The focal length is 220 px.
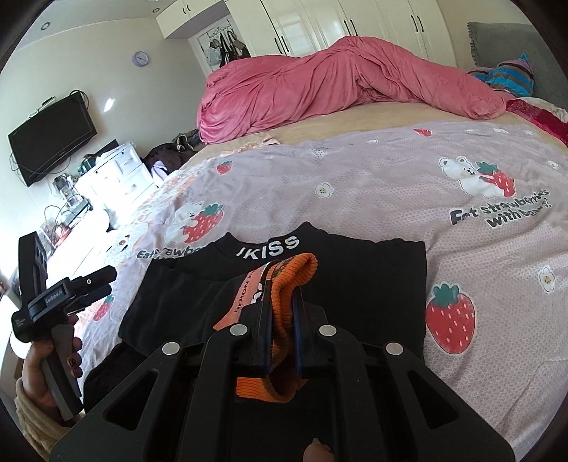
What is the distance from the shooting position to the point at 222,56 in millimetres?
2291

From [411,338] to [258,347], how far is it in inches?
5.60

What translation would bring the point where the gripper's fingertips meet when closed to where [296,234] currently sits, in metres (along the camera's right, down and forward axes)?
(0.018, -0.036, 0.166)

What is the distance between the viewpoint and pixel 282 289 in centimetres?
10.4

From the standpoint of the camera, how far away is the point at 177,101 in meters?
2.130

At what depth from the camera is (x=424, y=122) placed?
0.484m

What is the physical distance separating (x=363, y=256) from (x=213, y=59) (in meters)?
3.533

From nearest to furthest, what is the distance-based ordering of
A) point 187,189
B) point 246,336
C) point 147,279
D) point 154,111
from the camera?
point 246,336, point 147,279, point 187,189, point 154,111

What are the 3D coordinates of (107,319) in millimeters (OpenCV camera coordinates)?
(-340, 166, 295)

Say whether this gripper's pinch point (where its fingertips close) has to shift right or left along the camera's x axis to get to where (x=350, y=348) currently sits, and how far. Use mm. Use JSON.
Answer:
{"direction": "right", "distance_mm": 22}

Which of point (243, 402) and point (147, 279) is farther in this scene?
point (147, 279)

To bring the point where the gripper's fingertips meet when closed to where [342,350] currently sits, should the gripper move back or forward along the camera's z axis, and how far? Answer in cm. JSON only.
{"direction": "back", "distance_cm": 6.5}

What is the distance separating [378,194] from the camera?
0.308 meters

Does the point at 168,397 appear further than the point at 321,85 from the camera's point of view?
No

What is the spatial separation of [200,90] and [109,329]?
330.3 cm

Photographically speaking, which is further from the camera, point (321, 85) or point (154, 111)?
point (154, 111)

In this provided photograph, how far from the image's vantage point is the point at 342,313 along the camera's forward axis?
18.7cm

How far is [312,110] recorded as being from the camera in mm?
931

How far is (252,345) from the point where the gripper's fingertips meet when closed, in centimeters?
5.9

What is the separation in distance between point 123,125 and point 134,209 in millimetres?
948

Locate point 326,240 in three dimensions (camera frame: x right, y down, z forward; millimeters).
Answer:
(55, 8, 267)

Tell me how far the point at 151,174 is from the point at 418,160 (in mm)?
1838

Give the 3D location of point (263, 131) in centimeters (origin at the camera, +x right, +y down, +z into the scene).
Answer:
(-9.4, -52.0, 102.3)

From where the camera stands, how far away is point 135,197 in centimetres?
137.9

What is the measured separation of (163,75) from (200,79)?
0.767 m

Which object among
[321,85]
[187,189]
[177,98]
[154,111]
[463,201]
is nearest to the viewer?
[463,201]

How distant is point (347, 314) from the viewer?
0.184m
